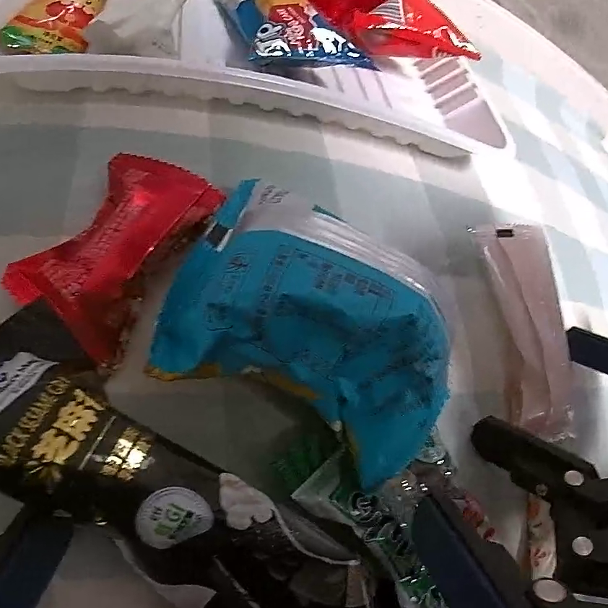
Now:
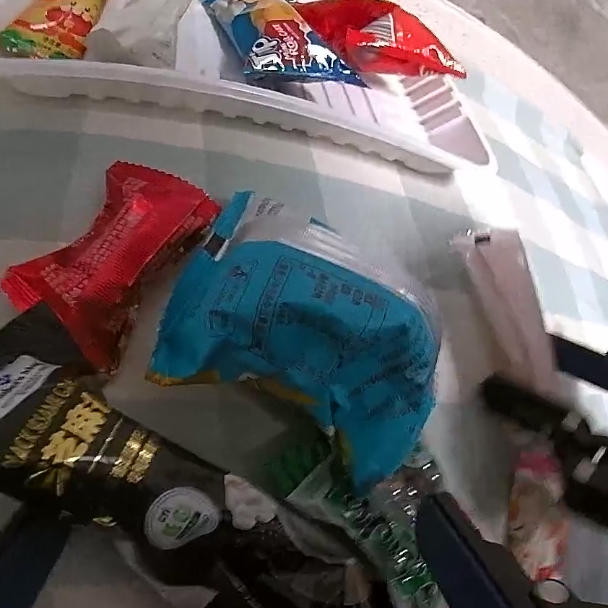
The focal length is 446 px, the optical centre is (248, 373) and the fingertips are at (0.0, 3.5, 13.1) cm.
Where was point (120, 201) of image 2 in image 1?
[120, 193]
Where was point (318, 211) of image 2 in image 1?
[327, 198]
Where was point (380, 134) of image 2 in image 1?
[390, 118]
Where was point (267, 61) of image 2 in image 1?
[272, 47]
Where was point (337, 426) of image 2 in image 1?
[344, 421]
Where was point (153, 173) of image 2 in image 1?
[155, 164]
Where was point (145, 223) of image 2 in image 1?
[145, 214]
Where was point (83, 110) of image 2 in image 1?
[85, 103]
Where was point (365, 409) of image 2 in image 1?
[373, 403]
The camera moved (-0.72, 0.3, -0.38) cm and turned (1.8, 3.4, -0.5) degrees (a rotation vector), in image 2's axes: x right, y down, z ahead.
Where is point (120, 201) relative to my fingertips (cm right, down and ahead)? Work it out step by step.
In image 1: (120, 193)
Lens distortion: large, but it mostly cancels out here
With the camera's turn undone = (120, 193) rotated by (-1.8, -3.4, 0.5) degrees = (94, 205)
Disparity in x = 94 - 120 = -26 px
Pixels from centre = 94 - 248 = -154 px
Depth = (focal length * move right - pixels from centre * move ahead) / disparity = (446 * (-0.72) - (-154) * (-0.38)) / (-26) = (-321.12 - 58.52) / (-26) = -379.64 / (-26) = 14.6 cm
Right of the camera ~ -4.6 cm
Down from the camera ~ -6.1 cm
From the fingertips = (right, down, depth) - fingertips = (-4.6, -6.1, 14.6) - (0.0, 3.5, 13.1) = (-4.6, -9.6, 1.5) cm
Would closing now pinch that exact spot? no
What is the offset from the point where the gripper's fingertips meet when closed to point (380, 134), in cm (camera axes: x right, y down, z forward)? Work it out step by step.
In image 1: (390, 118)
Lens distortion: too large to triangulate
Depth ~ 20.4 cm
Right of the camera ~ 7.0 cm
Down from the camera ~ -12.6 cm
From the fingertips = (right, down, depth) - fingertips = (7.0, -12.6, 20.4) - (0.0, 3.5, 13.1) = (7.0, -16.1, 7.3) cm
Would closing now pinch that exact spot? no
